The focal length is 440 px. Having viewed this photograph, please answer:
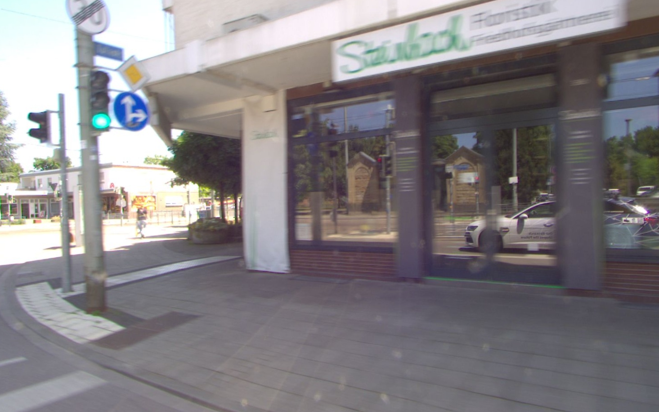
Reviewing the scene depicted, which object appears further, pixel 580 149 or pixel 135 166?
pixel 135 166

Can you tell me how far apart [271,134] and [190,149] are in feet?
25.9

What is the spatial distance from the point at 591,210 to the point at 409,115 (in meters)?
2.75

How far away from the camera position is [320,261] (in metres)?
7.83

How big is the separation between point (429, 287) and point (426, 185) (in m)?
1.47

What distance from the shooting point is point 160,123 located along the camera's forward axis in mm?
8393

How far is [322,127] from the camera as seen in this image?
9.21 metres

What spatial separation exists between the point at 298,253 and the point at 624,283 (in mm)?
4901

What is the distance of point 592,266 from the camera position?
5.55 m

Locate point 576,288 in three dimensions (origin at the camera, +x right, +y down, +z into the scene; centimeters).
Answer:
(313, 101, 565)

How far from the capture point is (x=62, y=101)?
313 inches

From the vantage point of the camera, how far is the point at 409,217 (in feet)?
22.2

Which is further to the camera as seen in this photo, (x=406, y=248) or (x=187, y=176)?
(x=187, y=176)

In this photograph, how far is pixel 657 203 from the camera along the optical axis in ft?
17.9

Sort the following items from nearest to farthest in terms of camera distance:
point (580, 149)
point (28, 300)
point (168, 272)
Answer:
point (580, 149) → point (28, 300) → point (168, 272)

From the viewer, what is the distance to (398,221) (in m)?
6.89

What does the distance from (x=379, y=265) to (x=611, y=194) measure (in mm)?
3352

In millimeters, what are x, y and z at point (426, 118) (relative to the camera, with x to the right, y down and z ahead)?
(1473, -1284, 6762)

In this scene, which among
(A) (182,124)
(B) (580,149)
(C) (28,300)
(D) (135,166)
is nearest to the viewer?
(B) (580,149)

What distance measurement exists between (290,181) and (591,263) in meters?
4.88

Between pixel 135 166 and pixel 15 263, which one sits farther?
pixel 135 166

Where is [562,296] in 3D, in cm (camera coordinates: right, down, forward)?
(304, 113, 581)

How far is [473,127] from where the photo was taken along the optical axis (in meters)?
6.43
